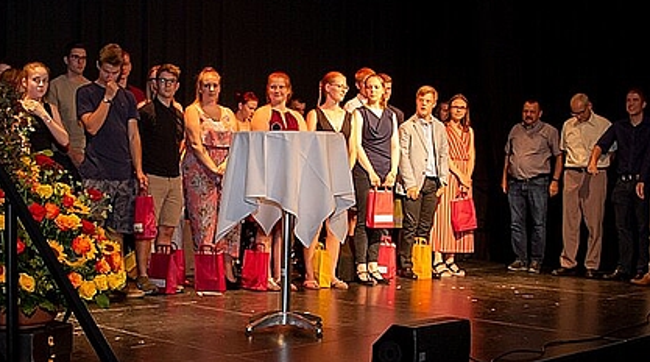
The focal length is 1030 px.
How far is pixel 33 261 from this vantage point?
4.07m

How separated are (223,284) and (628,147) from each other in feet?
12.2

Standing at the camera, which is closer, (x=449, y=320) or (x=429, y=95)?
(x=449, y=320)

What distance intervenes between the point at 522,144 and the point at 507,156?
27cm

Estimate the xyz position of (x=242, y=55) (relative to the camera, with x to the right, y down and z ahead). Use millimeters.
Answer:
(-791, -1202, 9817)

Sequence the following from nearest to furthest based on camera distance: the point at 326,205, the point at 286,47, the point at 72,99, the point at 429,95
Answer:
the point at 326,205 < the point at 72,99 < the point at 429,95 < the point at 286,47

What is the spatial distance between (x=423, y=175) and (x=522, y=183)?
155 cm

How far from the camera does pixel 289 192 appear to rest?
5092 mm

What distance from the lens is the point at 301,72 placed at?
10397mm

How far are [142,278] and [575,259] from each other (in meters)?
4.13

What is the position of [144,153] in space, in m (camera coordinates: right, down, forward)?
(-1.22, -0.18, 6.89)

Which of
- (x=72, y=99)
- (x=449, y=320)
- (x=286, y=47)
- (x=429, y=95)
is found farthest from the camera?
(x=286, y=47)

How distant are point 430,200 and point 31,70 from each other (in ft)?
11.6

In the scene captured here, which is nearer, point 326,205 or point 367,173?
point 326,205

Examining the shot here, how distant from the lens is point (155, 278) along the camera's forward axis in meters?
6.90

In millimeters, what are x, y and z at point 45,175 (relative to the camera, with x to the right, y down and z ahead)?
(-1186, -23, 4329)

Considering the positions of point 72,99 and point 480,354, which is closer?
point 480,354

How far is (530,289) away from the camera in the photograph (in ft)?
25.6

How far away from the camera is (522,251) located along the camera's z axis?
9.26 meters

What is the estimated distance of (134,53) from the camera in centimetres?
890

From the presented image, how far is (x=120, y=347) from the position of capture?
4790 millimetres

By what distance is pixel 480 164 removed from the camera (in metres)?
11.0

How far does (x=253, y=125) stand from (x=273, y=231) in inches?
33.9
